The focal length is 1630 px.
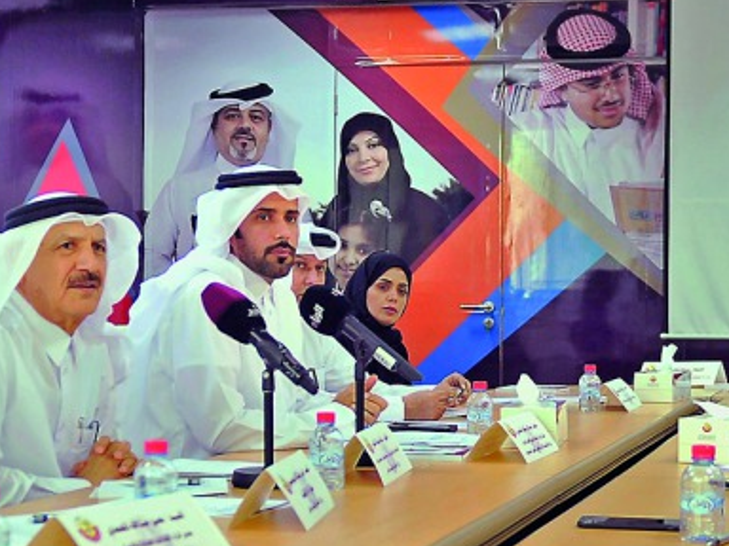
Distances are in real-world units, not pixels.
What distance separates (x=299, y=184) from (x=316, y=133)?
2.74 m

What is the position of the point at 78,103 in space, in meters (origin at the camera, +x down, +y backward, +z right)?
(-0.83, -7.96, -1.40)

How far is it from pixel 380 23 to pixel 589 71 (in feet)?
3.57

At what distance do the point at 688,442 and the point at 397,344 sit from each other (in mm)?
4394

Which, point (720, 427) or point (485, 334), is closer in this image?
point (720, 427)

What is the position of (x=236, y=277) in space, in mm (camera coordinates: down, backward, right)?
(17, -5464, -431)

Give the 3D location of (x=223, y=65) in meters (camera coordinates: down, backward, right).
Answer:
(-1.08, -8.57, -0.74)

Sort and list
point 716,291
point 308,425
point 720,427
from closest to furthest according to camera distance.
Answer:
point 720,427 → point 308,425 → point 716,291

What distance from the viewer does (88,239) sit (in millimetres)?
4243

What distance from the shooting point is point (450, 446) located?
4.02 meters

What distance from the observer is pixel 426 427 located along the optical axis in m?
4.70

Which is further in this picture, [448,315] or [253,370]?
[448,315]

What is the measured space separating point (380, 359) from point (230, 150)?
520cm

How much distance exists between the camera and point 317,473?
2788mm

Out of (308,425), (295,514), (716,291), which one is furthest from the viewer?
(716,291)

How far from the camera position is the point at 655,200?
8.17 m

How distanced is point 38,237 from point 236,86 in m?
4.47

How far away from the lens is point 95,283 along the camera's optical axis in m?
4.24

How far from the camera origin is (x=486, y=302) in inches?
327

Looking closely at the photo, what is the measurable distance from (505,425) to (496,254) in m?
4.65

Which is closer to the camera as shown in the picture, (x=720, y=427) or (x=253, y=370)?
(x=720, y=427)

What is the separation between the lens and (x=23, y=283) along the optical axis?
4.25m

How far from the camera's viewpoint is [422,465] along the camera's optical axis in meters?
3.64
